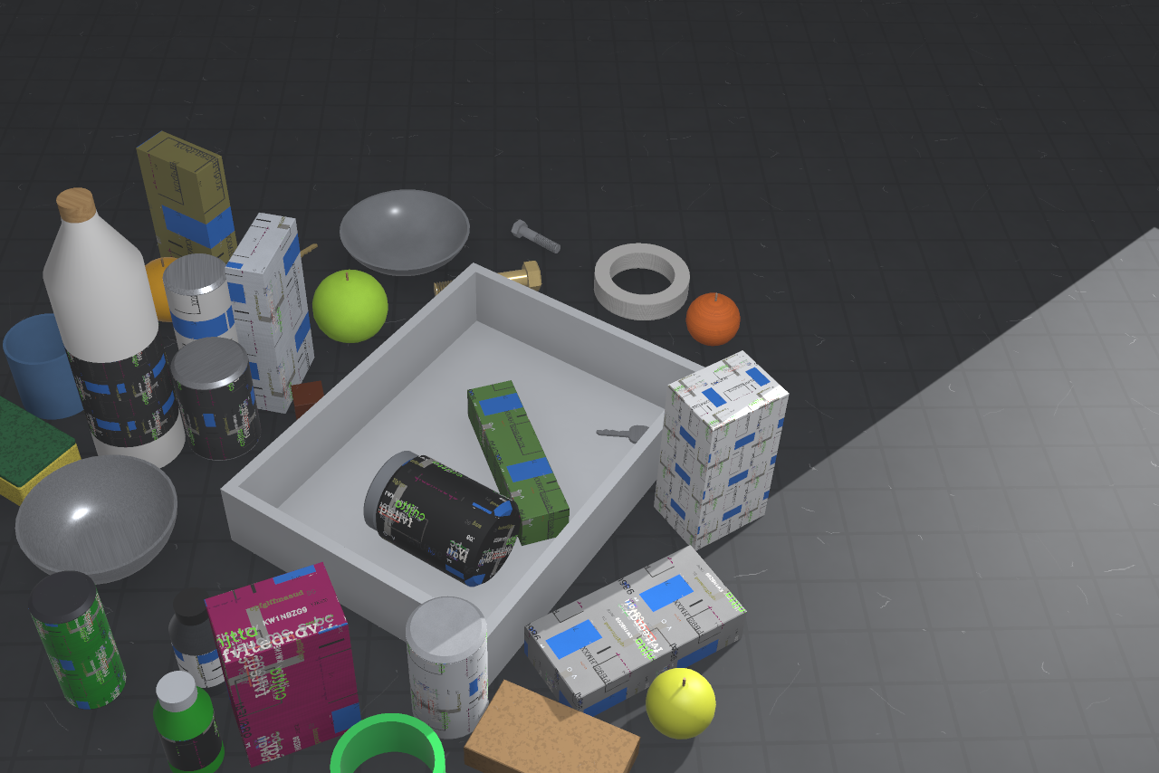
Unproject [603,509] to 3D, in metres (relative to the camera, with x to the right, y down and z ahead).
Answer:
(0.023, 0.115, 1.296)

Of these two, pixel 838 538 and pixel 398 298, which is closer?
pixel 838 538

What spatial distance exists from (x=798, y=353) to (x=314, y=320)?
1.789 ft

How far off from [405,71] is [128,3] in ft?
1.480

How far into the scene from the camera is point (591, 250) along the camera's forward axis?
1.663m

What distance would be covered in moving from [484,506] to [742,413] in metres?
0.247

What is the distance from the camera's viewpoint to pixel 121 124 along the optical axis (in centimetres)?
181.3

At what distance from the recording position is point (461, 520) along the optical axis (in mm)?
1244

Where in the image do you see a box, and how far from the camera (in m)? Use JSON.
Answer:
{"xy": [186, 197], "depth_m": 1.490}

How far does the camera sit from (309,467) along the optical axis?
1.376m

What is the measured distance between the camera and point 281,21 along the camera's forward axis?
2.012 meters

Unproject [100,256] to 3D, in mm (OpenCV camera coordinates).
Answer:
(-422, -115, 1215)

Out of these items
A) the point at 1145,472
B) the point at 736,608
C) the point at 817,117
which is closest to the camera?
the point at 736,608

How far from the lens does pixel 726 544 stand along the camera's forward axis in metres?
1.347

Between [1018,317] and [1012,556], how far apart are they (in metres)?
0.364

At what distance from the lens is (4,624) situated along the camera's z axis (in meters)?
1.251

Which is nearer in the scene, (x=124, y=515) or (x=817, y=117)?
(x=124, y=515)

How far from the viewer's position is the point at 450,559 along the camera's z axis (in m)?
1.249
